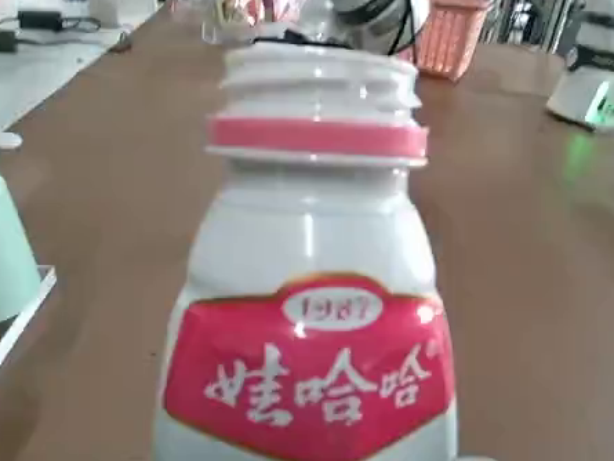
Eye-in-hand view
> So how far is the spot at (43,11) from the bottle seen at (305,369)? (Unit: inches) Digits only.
57.8
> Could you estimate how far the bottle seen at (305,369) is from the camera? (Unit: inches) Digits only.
3.1
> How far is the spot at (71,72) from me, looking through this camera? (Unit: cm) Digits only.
103.2
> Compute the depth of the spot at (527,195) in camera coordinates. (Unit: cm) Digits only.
76.0
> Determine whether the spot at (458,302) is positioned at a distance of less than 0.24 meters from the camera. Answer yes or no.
no
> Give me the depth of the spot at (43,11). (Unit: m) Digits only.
1.309
